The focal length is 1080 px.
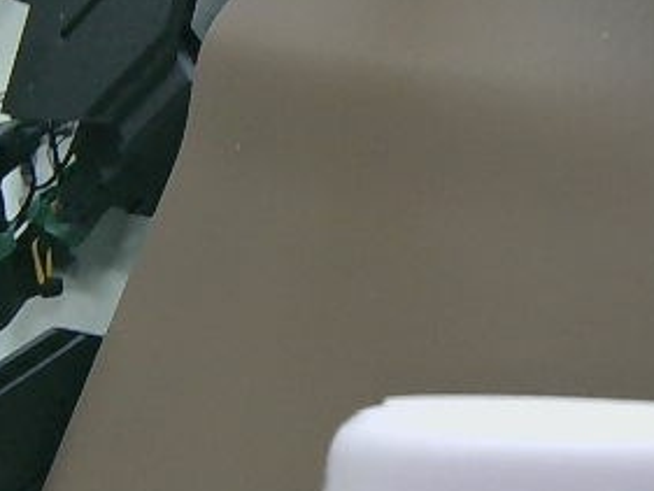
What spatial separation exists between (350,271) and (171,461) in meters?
0.127

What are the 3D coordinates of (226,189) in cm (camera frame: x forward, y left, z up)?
(52.2, 4.7, 2.7)

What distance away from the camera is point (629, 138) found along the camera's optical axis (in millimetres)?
393

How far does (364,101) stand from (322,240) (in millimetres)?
64

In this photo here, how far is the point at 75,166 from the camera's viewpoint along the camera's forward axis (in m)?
0.654

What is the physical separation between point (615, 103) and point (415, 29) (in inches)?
4.15

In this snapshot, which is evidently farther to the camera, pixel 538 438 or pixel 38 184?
pixel 38 184

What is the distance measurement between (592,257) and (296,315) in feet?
0.468

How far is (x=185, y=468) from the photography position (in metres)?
0.506

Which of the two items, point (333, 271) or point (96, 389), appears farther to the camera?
point (96, 389)

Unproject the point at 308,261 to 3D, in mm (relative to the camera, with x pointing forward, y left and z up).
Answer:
(482, 8, -7)

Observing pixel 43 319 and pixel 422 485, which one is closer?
pixel 422 485

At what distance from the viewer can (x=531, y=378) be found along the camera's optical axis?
0.402m

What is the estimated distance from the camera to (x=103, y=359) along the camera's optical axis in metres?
0.555

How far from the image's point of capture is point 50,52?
0.600m

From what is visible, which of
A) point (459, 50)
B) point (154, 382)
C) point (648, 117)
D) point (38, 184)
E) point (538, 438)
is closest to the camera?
point (538, 438)

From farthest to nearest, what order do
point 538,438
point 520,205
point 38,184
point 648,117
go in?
point 38,184, point 520,205, point 648,117, point 538,438

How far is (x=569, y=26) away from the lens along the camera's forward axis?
1.367ft

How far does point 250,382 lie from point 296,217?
0.248 ft

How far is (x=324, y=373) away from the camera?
0.465m

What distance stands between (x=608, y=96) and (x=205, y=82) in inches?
8.64

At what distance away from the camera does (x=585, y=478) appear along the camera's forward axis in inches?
3.92

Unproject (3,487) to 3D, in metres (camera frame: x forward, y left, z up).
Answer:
(0.552, 0.154, -0.116)
